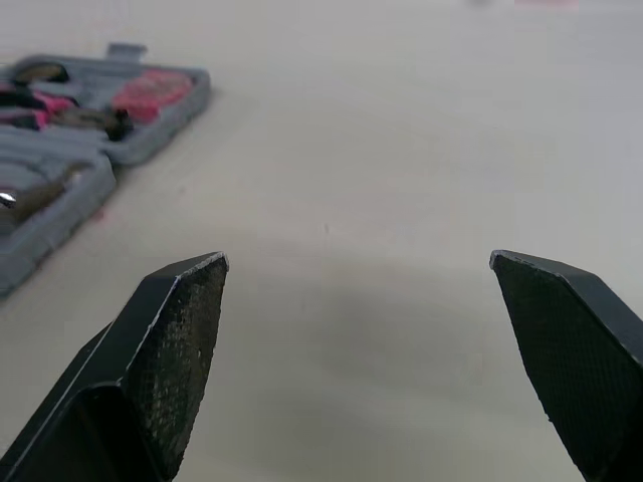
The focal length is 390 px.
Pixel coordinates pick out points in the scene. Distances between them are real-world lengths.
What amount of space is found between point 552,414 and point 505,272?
0.104 feet

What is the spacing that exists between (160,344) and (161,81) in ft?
1.039

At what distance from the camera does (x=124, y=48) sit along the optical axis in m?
0.408

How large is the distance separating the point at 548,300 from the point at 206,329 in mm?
70

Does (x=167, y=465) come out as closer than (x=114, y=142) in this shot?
Yes

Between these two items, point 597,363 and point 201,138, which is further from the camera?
point 201,138

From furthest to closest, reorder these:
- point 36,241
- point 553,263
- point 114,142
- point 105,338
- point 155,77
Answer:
point 155,77
point 114,142
point 36,241
point 553,263
point 105,338

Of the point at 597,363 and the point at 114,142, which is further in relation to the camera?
the point at 114,142

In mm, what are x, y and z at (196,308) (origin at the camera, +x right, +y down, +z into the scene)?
(-25, 14, 80)

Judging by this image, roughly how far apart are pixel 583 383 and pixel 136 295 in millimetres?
79

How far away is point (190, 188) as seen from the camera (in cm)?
25.0

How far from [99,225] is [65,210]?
1.9cm

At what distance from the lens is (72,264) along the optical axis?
211 millimetres

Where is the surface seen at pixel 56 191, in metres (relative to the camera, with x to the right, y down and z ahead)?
(-0.157, -0.030, 0.231)

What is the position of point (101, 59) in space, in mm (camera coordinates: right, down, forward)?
(-197, -165, 350)

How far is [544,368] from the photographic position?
78 millimetres

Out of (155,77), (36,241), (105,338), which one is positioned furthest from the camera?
(155,77)

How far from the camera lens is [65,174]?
0.245 m

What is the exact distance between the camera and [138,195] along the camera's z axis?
0.248m

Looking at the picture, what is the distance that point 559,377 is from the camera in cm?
7.3

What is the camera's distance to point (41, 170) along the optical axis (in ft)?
0.829

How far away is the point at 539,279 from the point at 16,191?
0.284 m

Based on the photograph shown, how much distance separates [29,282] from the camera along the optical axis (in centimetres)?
20.3
